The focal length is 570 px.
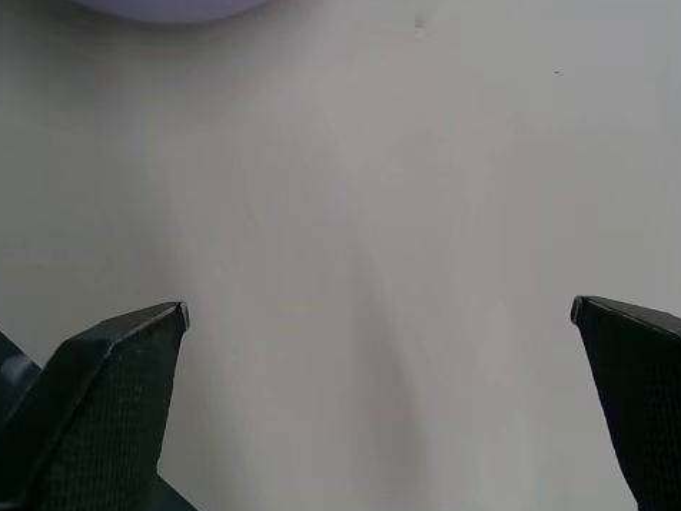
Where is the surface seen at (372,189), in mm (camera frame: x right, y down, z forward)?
(11, -22, 192)

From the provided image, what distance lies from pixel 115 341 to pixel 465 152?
0.155 m

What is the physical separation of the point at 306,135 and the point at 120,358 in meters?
0.130

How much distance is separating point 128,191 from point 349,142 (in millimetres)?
73

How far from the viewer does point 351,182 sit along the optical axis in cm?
19.1

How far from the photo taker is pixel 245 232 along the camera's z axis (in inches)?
7.09

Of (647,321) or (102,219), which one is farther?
(102,219)

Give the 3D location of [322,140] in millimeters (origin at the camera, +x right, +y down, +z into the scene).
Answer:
(-6, -39, 193)

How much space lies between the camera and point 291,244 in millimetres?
183

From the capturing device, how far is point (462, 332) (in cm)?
18.3

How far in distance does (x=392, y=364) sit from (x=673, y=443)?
4.33 inches

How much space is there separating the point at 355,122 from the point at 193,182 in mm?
59

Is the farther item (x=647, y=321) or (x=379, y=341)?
(x=379, y=341)

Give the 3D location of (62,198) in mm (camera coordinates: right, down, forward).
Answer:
(-82, -17, 169)

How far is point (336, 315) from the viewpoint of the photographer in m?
0.178

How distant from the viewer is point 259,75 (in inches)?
7.63

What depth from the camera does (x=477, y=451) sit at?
172 mm

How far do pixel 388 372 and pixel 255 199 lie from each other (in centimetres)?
6.9

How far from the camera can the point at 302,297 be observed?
179 mm

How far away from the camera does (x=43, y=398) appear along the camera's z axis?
65mm
